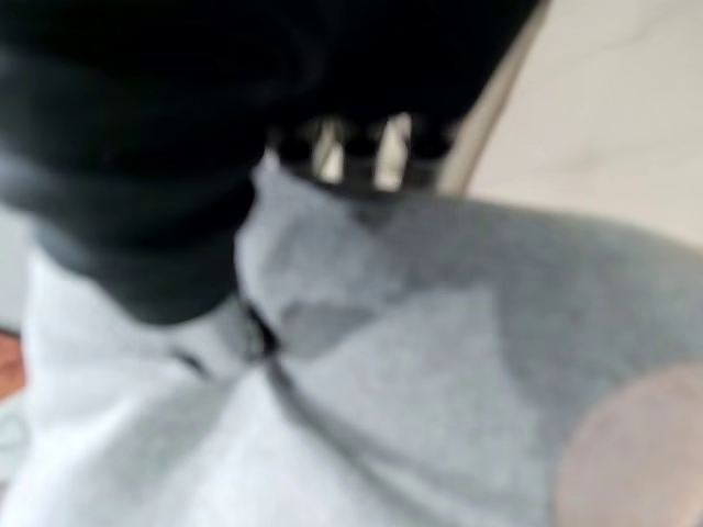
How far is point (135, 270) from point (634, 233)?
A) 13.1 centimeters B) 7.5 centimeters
A)
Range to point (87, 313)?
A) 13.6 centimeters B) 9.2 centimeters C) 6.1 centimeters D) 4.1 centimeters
B)
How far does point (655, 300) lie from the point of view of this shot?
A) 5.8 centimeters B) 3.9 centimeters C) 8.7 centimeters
C)
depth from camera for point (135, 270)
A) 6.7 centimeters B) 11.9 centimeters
A)
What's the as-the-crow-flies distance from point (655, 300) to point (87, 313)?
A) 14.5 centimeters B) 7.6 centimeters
A)
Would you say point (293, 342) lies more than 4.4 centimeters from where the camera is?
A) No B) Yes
B)
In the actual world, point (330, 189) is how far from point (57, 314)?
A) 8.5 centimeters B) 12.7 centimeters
A)
